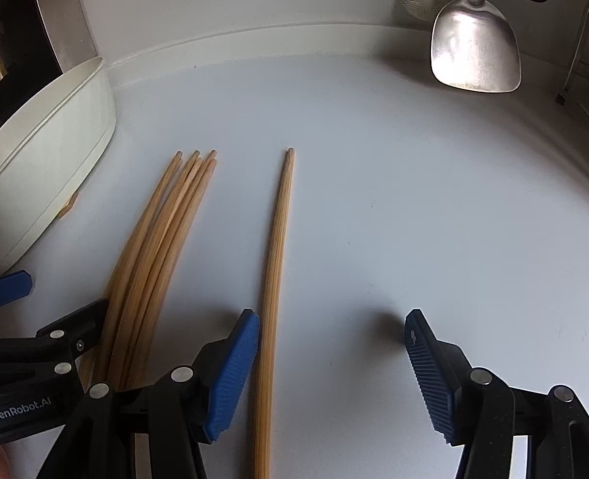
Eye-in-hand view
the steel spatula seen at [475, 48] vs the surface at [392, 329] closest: the surface at [392, 329]
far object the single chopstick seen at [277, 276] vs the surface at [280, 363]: the single chopstick seen at [277, 276]
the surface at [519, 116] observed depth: 20 cm
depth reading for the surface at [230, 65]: 32 cm
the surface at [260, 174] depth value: 19 cm
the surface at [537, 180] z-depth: 16 cm
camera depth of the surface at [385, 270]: 14 cm
